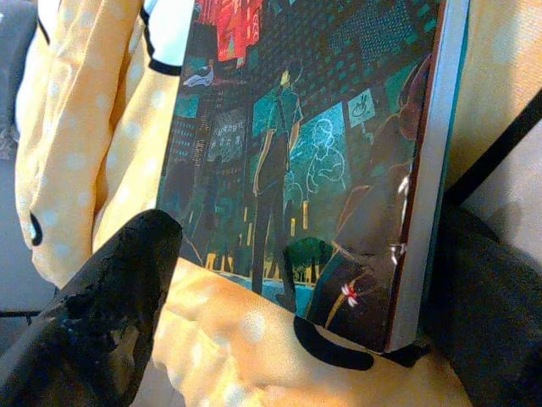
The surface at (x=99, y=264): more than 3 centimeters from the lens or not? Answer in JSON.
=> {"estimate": true}
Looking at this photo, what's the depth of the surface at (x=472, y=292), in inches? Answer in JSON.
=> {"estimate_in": 2.8}
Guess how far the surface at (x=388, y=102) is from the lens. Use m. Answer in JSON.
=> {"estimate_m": 0.076}
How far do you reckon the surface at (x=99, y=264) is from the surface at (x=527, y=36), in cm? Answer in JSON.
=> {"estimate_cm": 11.3}
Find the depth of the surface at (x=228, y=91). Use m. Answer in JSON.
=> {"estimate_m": 0.139}
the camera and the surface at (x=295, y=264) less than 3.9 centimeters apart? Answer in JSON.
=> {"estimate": false}
